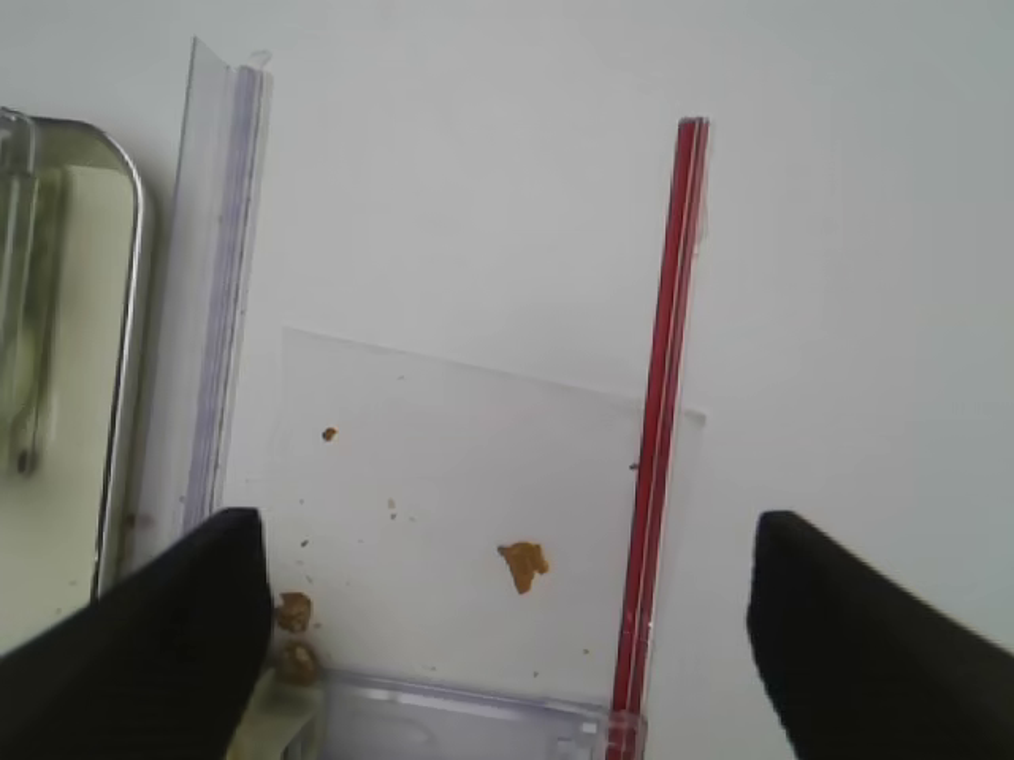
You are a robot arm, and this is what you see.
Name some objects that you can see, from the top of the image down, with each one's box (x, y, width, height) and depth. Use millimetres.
clear plastic strip: [182, 66, 83, 466]; 289 mm
clear plastic container: [0, 109, 62, 366]; 256 mm
metal tray: [0, 117, 152, 535]; 292 mm
red plastic strip: [613, 119, 95, 595]; 277 mm
brown crumb: [497, 542, 53, 52]; 280 mm
brown crumb: [274, 592, 38, 41]; 286 mm
brown crumb: [277, 641, 43, 45]; 280 mm
clear plastic container: [323, 673, 320, 87]; 284 mm

